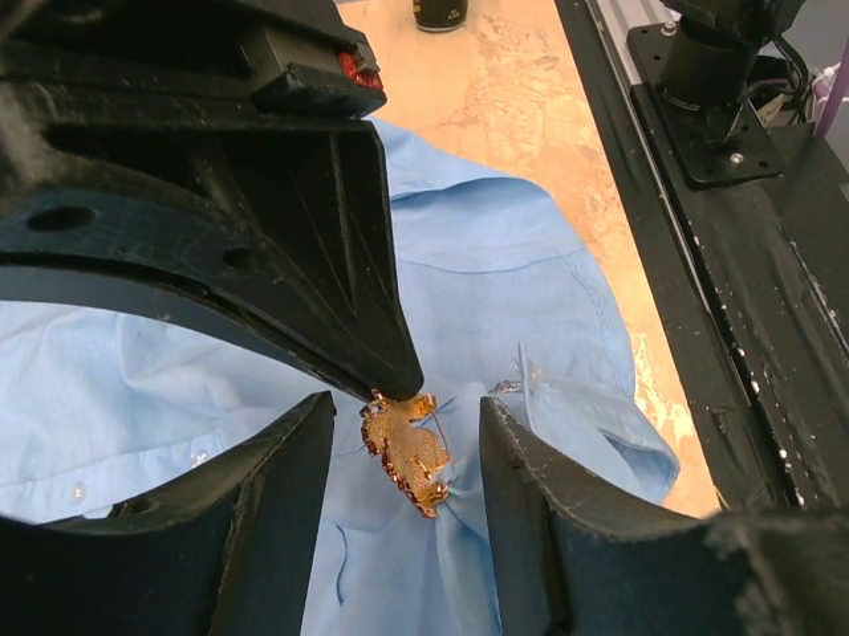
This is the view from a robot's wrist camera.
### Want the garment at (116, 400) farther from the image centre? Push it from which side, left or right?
right

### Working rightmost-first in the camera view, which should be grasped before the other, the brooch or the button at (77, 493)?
the brooch

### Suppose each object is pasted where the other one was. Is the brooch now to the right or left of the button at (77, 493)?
left

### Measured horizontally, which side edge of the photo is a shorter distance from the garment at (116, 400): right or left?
left

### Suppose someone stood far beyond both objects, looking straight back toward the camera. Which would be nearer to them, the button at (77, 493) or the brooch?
the button

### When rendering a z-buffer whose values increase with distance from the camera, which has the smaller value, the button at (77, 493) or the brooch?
the brooch

